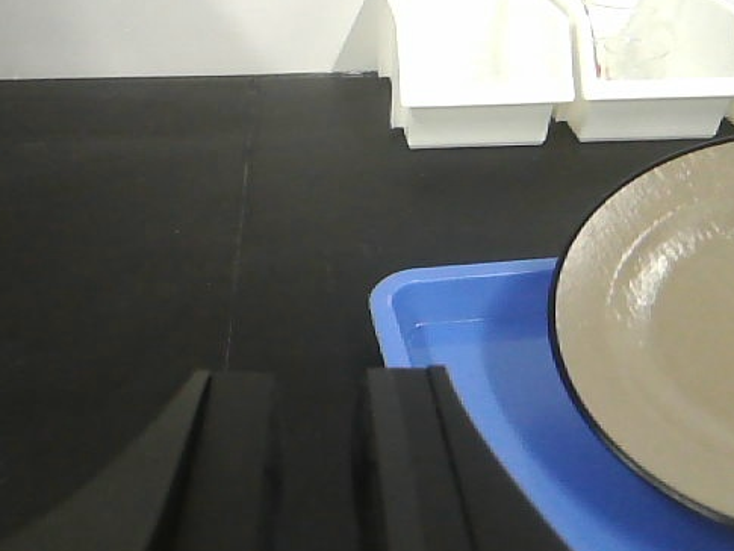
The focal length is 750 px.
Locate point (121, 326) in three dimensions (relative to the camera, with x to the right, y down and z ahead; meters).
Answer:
(-0.161, 0.033, 0.483)

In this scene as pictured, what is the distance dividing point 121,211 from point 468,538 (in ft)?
1.849

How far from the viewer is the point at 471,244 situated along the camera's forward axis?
1.850 ft

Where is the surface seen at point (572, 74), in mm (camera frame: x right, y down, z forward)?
(182, -178, 665)

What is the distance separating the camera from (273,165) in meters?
0.662

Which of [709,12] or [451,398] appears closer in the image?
[451,398]

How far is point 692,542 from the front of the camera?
1.211 ft

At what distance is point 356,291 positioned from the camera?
0.516 metres

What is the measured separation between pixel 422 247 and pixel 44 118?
17.02 inches

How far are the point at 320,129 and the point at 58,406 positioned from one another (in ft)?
1.288

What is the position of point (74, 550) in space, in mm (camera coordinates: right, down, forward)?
(-28, 26, 71)

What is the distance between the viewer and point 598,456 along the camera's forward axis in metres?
0.409

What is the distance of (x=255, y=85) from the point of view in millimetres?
809

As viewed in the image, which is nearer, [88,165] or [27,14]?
[88,165]

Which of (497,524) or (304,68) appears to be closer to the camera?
(497,524)

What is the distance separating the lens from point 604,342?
0.404 metres

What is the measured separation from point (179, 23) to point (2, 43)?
194 mm

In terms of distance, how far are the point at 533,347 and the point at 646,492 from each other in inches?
4.33

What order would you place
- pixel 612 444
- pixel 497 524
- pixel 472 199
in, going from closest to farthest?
pixel 497 524, pixel 612 444, pixel 472 199

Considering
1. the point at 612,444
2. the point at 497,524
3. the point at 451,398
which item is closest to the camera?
the point at 497,524

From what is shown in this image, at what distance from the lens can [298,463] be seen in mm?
402

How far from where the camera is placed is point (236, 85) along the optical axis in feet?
2.653

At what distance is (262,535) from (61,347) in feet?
1.384
